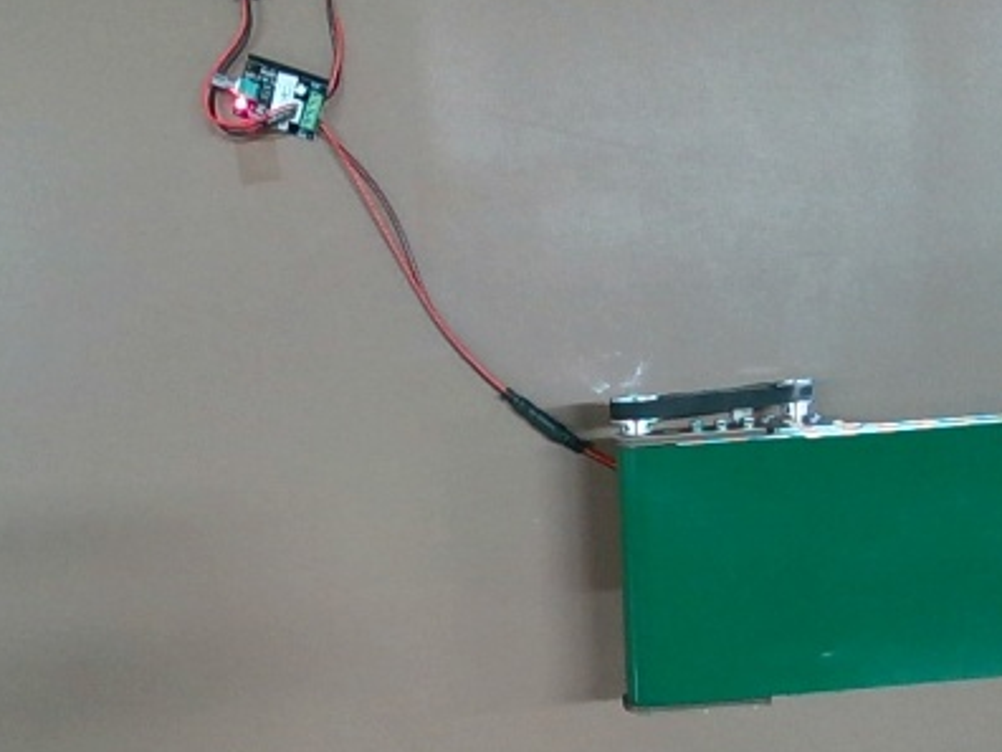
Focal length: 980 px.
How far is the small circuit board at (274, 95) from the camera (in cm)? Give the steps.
Actual size: about 5.1 cm
Opposite edges: (235, 82), (319, 110)
Size in the image = sqrt((319 - 235)^2 + (110 - 82)^2) = 89 px
Depth = focal length * actual size / size in the image = 980 * 5.1 / 89 = 56.2 cm
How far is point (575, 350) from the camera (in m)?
0.595
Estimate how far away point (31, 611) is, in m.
0.614
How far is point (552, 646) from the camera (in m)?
0.622
